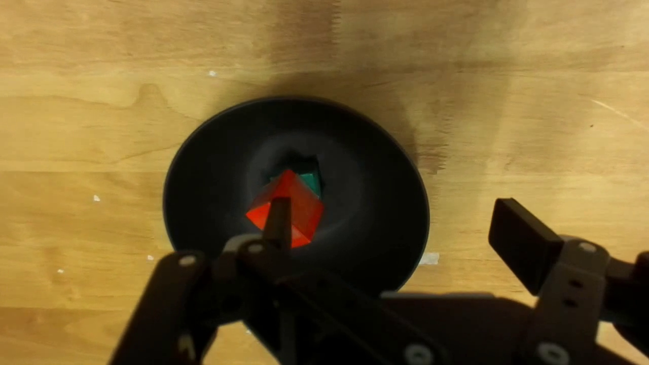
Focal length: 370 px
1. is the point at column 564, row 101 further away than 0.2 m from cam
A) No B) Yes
B)
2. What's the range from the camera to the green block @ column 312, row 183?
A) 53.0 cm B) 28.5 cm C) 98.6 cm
B)
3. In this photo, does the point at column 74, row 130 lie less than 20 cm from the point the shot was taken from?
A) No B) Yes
A)
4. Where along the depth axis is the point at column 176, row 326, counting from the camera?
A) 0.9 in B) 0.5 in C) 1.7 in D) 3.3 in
D)
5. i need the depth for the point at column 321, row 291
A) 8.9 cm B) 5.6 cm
A)
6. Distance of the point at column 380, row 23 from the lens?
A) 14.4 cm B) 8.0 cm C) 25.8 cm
C)
